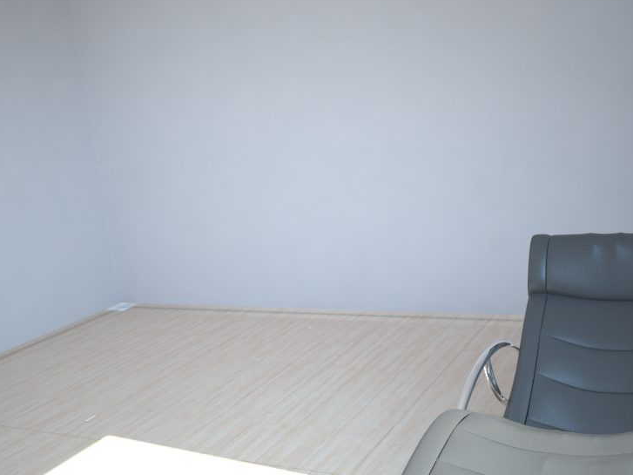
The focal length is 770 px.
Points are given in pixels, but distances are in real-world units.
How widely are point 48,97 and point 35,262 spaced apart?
4.42 ft

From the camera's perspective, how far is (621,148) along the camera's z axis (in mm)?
4763

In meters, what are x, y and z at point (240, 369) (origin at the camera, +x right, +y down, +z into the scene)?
(-0.49, 0.85, 4.97)

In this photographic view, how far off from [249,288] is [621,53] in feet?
10.7

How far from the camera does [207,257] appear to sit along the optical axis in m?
6.43

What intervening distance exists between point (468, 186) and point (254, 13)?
2046mm

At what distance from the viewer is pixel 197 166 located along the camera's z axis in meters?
6.28

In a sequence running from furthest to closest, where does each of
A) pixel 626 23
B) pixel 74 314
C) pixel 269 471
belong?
pixel 74 314 > pixel 626 23 > pixel 269 471

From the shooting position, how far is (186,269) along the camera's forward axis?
6562 millimetres

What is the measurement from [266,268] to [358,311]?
33.1 inches

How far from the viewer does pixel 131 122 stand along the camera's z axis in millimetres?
6499

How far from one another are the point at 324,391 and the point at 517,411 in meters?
1.72

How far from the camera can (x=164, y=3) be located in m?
6.10

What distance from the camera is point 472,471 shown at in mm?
1936

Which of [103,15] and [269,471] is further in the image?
[103,15]

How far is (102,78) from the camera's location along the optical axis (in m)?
6.55

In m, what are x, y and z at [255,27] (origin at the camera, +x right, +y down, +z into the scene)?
(-0.45, -1.56, 5.77)

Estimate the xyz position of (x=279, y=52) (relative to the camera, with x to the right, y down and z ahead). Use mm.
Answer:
(-270, -1359, 5717)

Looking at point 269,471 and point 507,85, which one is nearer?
point 269,471

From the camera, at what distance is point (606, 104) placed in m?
4.75

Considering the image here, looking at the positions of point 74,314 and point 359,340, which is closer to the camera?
point 359,340

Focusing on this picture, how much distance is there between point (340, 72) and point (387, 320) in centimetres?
182

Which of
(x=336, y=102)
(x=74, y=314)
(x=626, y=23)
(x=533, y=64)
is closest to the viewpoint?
(x=626, y=23)
